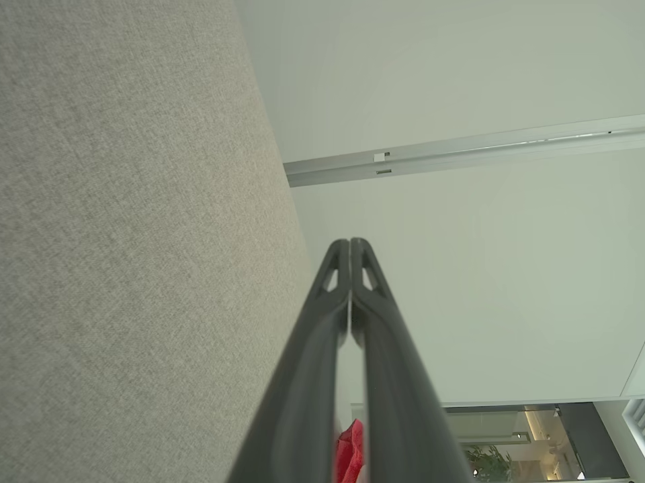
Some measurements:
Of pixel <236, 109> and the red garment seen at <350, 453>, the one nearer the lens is pixel <236, 109>.
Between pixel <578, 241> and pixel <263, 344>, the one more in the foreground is pixel <263, 344>.
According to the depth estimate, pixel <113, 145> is 17.2 centimeters from the camera.
